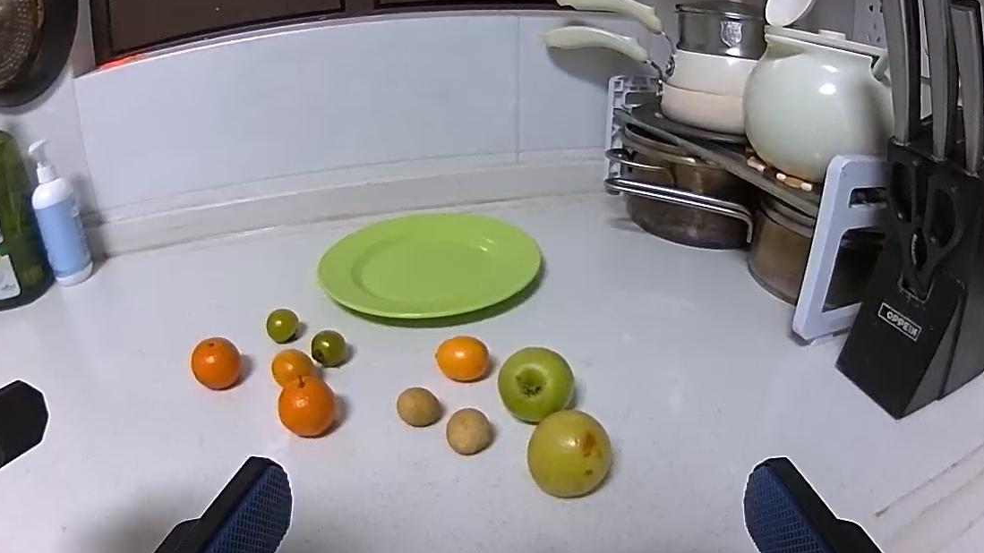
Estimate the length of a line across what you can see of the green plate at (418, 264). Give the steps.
Actual span ~ 22.1 cm
Edge pixels: (317, 271), (541, 261)
Span in pixels = sqrt((541 - 317)**2 + (271 - 261)**2) = 224 px
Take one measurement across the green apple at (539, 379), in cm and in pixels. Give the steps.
Actual span ~ 4.9 cm
Edge pixels: (502, 400), (568, 364)
Span in pixels = sqrt((568 - 502)**2 + (400 - 364)**2) = 75 px
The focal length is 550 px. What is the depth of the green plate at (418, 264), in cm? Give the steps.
Distance from the camera = focal length * actual span / span in pixels = 550 * 22.1 / 224 = 54.3 cm
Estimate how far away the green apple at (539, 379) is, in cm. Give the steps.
Distance from the camera = focal length * actual span / span in pixels = 550 * 4.9 / 75 = 35.9 cm
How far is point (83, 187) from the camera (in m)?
0.56
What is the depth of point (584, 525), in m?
0.29
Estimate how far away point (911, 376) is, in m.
0.33
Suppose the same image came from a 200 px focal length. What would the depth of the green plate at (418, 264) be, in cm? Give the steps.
Distance from the camera = focal length * actual span / span in pixels = 200 * 22.1 / 224 = 19.7 cm
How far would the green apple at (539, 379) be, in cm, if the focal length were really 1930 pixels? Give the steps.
Distance from the camera = focal length * actual span / span in pixels = 1930 * 4.9 / 75 = 126.1 cm
